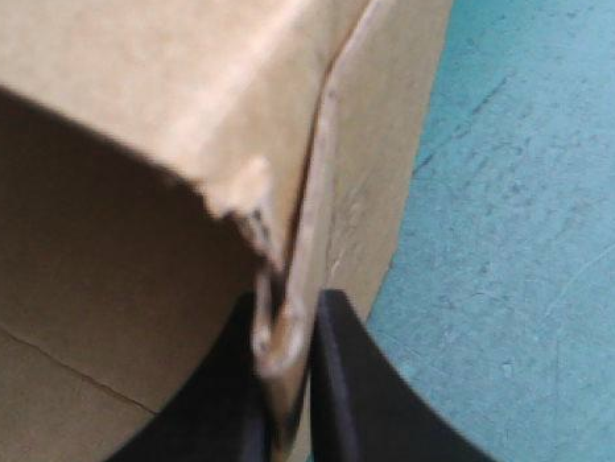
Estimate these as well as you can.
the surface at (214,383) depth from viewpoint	8.8 centimeters
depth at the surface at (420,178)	27.9 centimeters
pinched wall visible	Yes
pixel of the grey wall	Not in frame
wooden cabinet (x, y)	Wooden cabinet not visible
